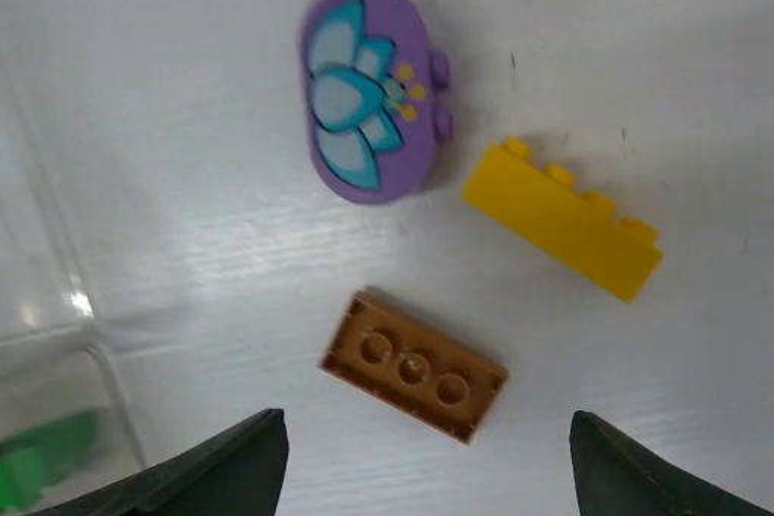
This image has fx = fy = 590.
### In pixel coordinates where y counts downward from the top row, which of the long yellow brick at [562, 237] or the pale blue flower at [373, 94] has the smaller y value?
the pale blue flower

### In the camera image, is it false that the long yellow brick at [562, 237] isn't on the loose orange-brown rectangular brick at [414, 364]'s right?
yes

### If the picture were reflected across its vertical centre line, is the long yellow brick at [562, 237] then to the left or right of the loose orange-brown rectangular brick at [414, 364]?
left

